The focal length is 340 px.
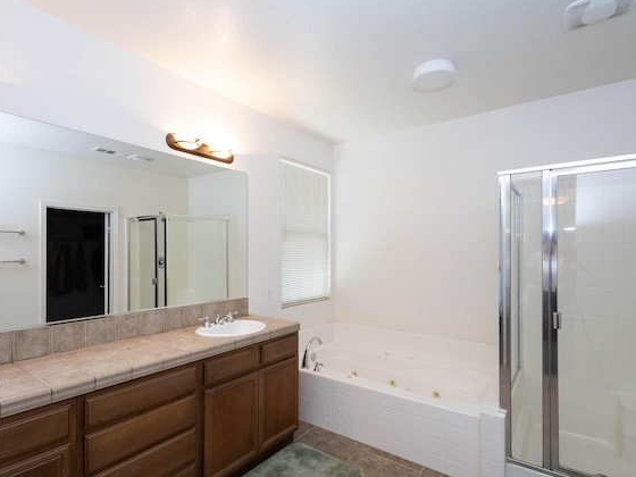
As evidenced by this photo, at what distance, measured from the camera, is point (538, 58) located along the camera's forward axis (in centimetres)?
223

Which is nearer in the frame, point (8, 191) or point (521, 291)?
point (8, 191)

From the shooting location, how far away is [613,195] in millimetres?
2459

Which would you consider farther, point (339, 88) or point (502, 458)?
point (339, 88)

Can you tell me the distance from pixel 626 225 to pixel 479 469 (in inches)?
75.4

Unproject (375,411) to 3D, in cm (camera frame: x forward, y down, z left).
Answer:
(255, 128, -42)

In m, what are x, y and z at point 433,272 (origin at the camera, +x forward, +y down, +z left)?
(3.37, 0.33, -1.11)

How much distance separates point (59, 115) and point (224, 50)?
39.0 inches

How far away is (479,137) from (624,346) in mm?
1909

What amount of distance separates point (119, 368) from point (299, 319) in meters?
2.08

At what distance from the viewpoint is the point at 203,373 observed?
1852 mm

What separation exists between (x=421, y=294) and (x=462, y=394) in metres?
0.93

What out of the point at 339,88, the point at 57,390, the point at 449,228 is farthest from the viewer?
the point at 449,228

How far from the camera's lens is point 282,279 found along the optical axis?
3.26 meters

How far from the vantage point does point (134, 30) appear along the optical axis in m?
1.86

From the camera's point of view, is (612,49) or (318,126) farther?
(318,126)

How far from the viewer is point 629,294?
243 centimetres

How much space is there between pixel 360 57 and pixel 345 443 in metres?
2.71

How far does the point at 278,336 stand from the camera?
237 centimetres

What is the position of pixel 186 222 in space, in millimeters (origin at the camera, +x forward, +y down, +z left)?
(2472, -121, 967)

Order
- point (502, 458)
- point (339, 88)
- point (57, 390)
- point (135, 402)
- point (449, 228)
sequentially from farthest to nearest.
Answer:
1. point (449, 228)
2. point (339, 88)
3. point (502, 458)
4. point (135, 402)
5. point (57, 390)

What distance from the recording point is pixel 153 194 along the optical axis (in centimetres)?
225

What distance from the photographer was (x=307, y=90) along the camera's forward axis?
8.56 feet
